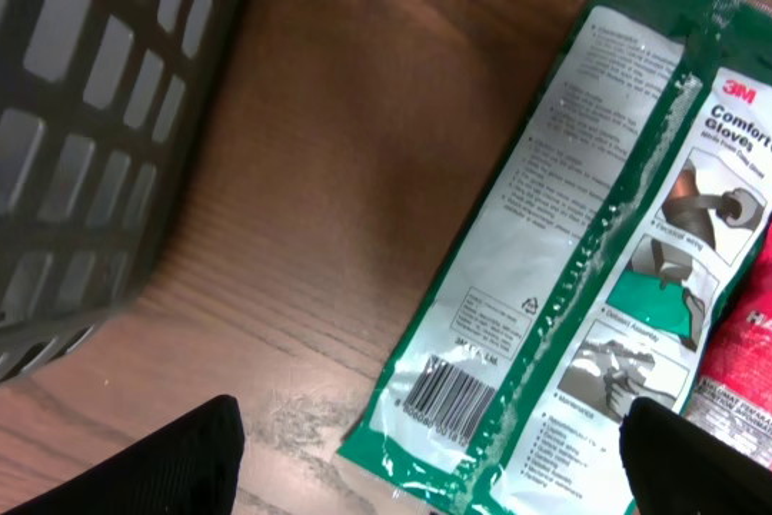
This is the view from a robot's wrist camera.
Forward distance along the tool axis, fingertips to the green glove package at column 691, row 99 in centimetres? Answer: Still 16.7 cm.
which direction should the robot hand go, and how much, to face the green glove package straight on
(in centimetres) Answer: You'd go 12.9 cm right and 4.3 cm up.
